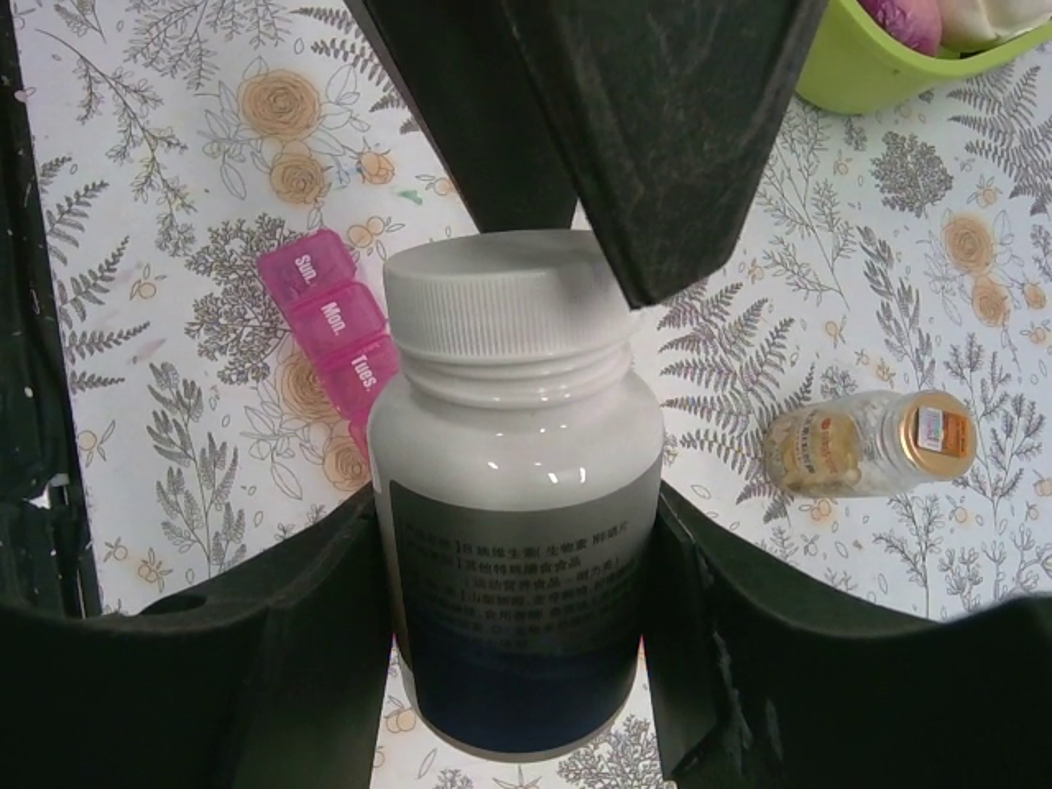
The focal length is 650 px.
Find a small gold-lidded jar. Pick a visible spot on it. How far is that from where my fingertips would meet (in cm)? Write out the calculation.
Where the fingertips would meet: pixel (520, 484), depth ≈ 14.9 cm
Small gold-lidded jar: pixel (872, 442), depth ≈ 28.4 cm
Ahead = object depth - fingertip depth = 28.4 - 14.9 = 13.5 cm
Right of the fingertips ≈ 15.4 cm
Down from the fingertips ≈ -0.1 cm
Distance = √(ahead² + right² + down²) = √(13.5² + 15.4² + (-0.1)²) = 20.5 cm
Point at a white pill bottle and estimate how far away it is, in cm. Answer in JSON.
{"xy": [516, 431], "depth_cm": 9.2}
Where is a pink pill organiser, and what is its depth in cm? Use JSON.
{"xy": [334, 316], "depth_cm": 29.3}
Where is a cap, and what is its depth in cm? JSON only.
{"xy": [520, 295], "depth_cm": 8.4}
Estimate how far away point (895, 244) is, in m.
0.403
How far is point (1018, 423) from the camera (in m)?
0.401
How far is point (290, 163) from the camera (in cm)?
32.4
